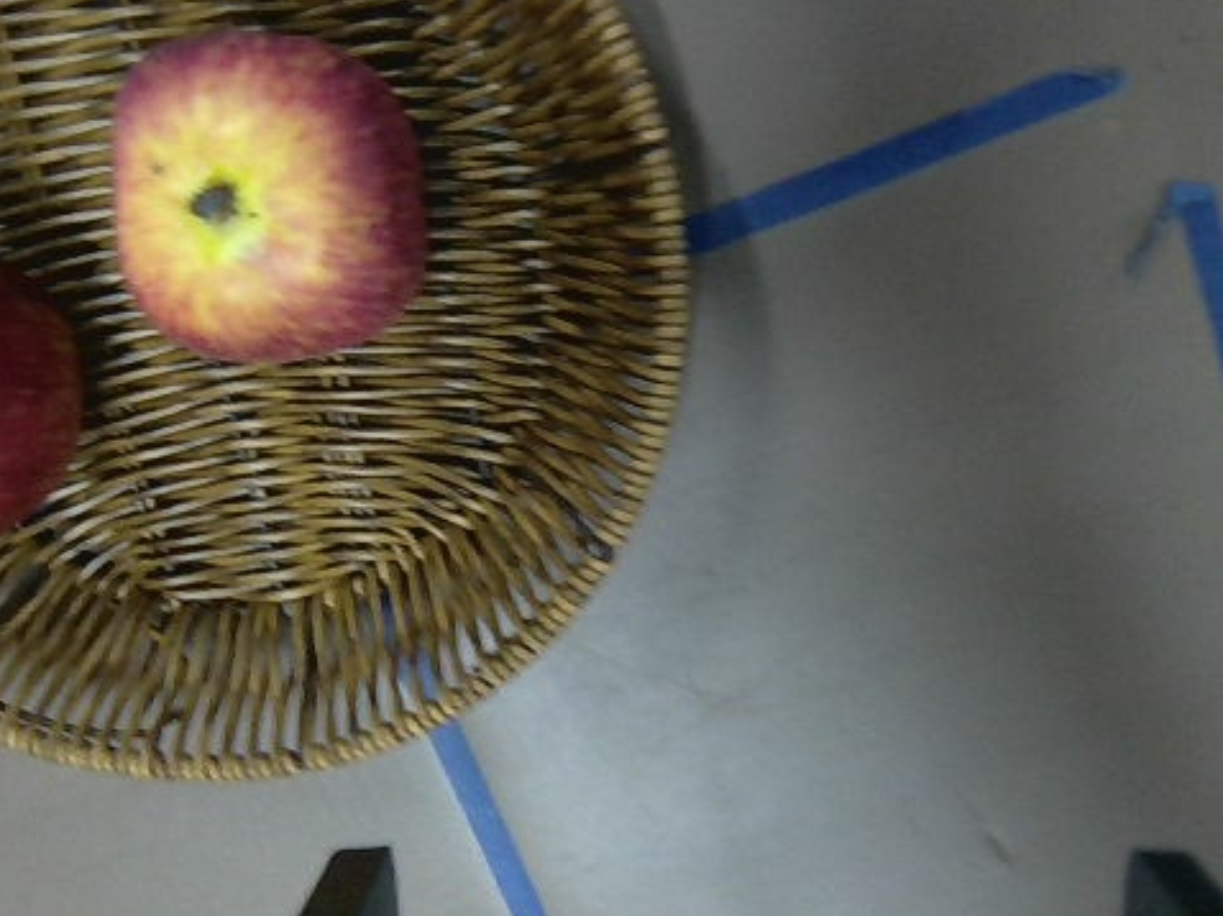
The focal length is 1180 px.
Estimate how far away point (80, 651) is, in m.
0.294
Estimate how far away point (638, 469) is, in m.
0.275
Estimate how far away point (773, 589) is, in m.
0.305
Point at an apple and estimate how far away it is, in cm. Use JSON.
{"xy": [267, 180], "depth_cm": 22.2}
